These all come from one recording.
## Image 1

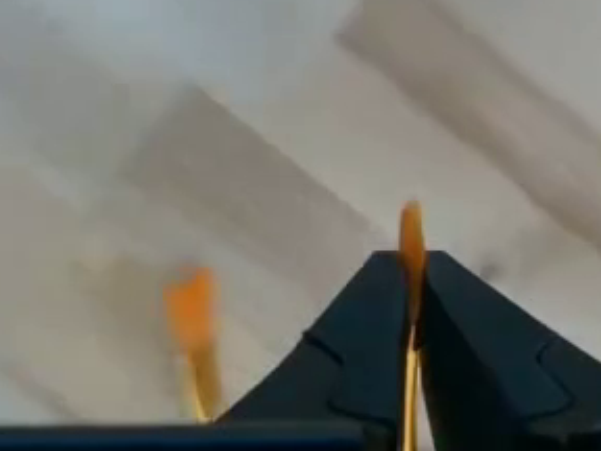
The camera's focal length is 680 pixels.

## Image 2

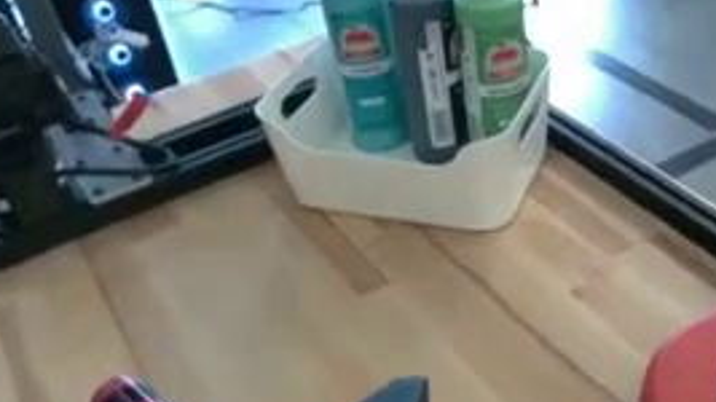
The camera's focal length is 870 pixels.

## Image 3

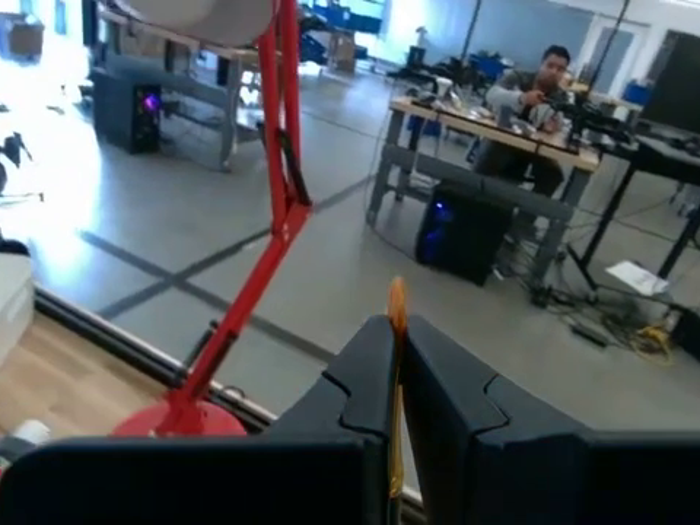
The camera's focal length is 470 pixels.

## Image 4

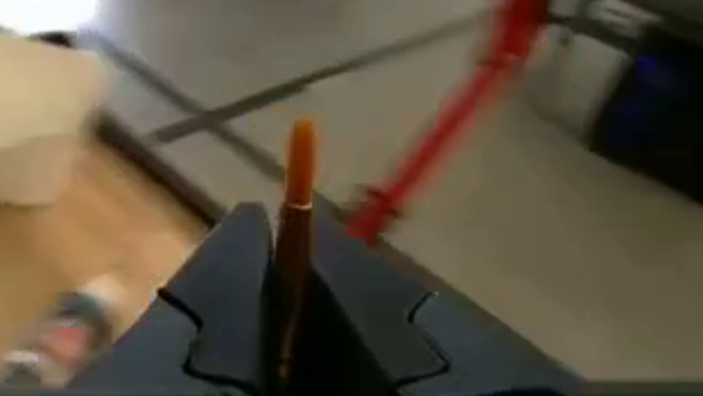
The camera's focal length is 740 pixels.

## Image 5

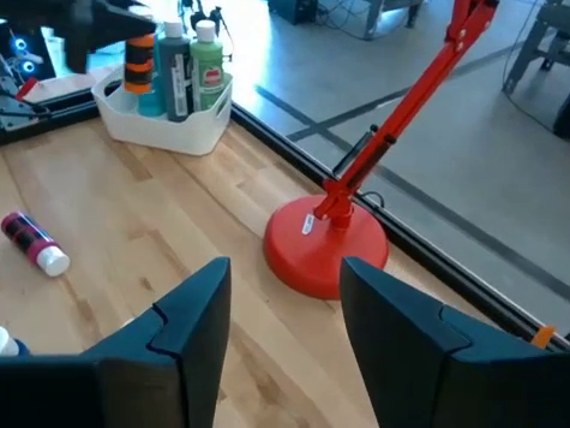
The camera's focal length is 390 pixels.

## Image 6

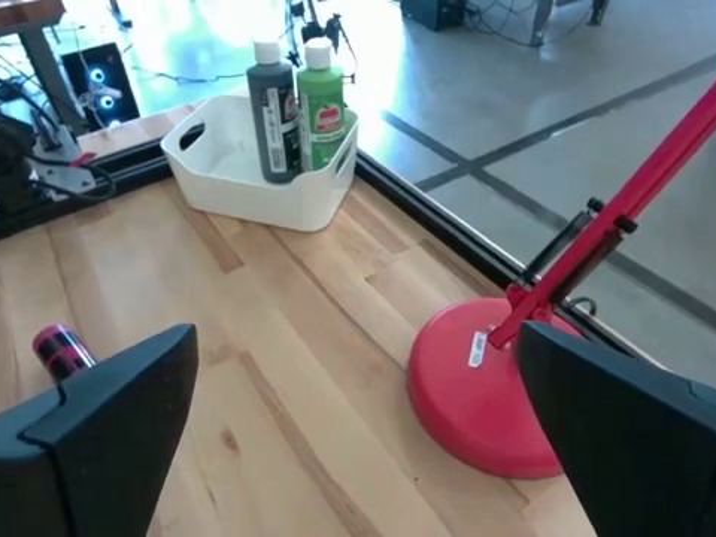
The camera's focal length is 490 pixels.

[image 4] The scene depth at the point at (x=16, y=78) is 633 mm.
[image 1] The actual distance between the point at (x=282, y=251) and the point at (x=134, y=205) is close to 39 mm.
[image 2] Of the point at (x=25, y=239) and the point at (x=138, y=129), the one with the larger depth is the point at (x=138, y=129).
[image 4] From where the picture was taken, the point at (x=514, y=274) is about 2097 mm away.
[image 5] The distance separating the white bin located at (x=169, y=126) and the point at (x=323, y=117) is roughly 1860 mm.
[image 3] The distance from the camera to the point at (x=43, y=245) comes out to 2207 mm.
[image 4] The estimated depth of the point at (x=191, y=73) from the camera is 2460 mm.
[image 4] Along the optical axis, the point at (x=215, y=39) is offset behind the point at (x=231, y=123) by 402 mm.
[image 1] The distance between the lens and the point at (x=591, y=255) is 185 mm.
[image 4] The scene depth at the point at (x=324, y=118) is 2452 mm.
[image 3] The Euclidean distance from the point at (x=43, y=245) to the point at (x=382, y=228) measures 1897 mm.
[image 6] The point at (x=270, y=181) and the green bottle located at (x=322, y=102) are 127 mm apart.
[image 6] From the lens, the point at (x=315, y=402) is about 379 mm away.
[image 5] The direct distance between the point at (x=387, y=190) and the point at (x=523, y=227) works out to 605 mm.
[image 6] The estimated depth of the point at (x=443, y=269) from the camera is 482 mm.
